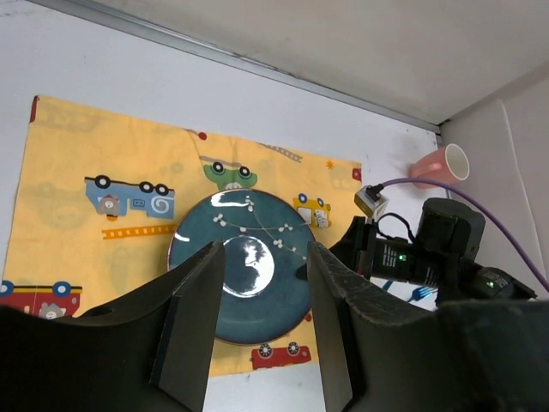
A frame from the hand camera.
- How far would the fingers have to move in a straight line to touch the plate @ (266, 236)? In metres, please. Answer in a sentence.
- The plate is 0.387m away.
- Compute the lateral displacement of the cloth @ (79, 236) from the center of the fingertips. In metres, please. Tell me briefly.
- Just about 0.240m to the left.
- What forward advance puts the fingertips level with the cloth? In metres, please. Tell me briefly.
- Approx. 0.156m.
